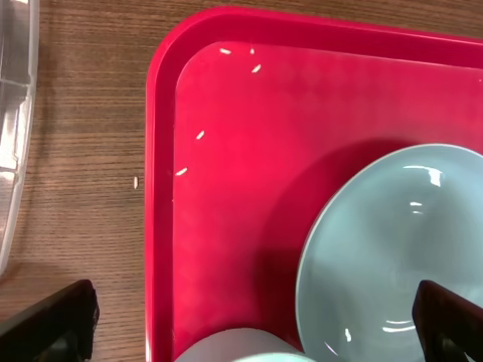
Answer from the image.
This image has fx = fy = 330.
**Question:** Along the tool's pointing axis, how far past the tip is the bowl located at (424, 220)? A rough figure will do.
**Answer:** around 126 millimeters

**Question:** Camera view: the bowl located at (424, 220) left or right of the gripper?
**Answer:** right

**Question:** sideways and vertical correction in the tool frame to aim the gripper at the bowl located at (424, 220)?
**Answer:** 119 millimeters right, 55 millimeters down

